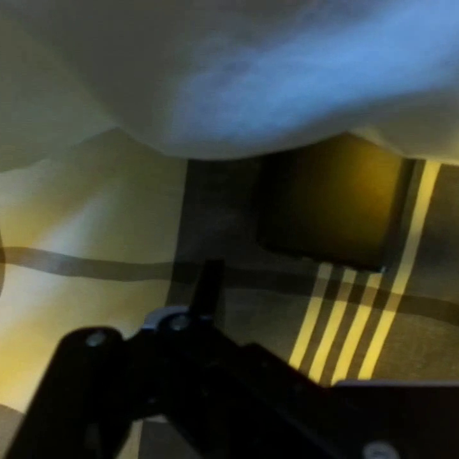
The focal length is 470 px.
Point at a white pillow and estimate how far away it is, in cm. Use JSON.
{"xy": [231, 83], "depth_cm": 9.7}
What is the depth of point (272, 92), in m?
0.096
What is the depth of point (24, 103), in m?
0.116
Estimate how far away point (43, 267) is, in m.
0.195
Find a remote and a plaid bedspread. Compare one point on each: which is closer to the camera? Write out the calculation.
Remote: at (336, 204), depth ≈ 16.3 cm
Plaid bedspread: at (71, 306), depth ≈ 20.1 cm
Depths: 16.3 < 20.1
Closer to the camera: remote
